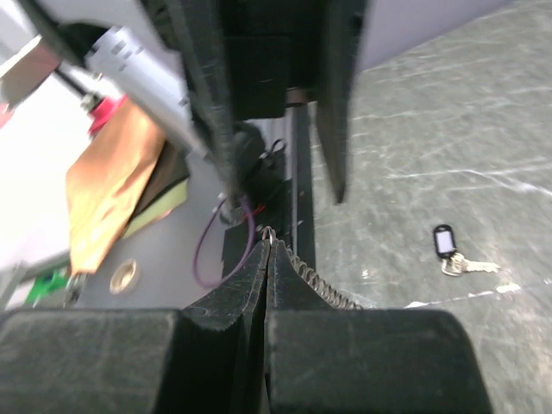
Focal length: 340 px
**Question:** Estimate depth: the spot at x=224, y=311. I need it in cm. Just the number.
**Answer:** 7.4

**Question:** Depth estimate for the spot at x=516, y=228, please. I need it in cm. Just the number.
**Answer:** 35.9

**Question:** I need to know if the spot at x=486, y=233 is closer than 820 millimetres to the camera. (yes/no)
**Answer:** yes

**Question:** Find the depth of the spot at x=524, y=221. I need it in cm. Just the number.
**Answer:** 35.9

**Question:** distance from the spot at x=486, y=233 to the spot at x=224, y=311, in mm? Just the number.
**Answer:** 381

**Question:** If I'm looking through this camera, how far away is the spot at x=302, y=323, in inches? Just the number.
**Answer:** 1.3

